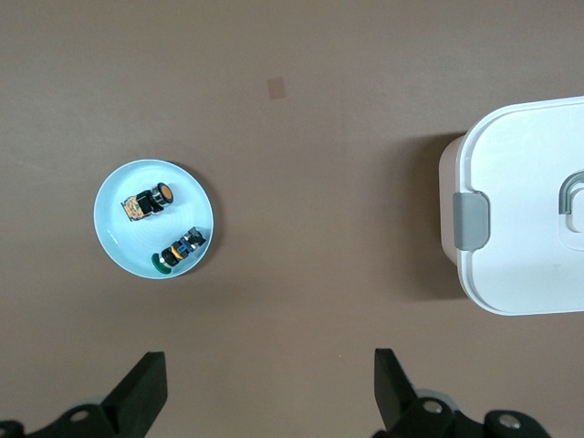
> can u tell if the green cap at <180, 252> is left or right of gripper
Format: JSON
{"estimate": "left"}
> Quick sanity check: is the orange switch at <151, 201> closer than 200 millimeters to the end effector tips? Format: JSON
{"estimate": false}
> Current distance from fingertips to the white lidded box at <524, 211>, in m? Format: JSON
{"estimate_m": 0.345}
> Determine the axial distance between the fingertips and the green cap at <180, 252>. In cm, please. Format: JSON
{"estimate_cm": 36.0}
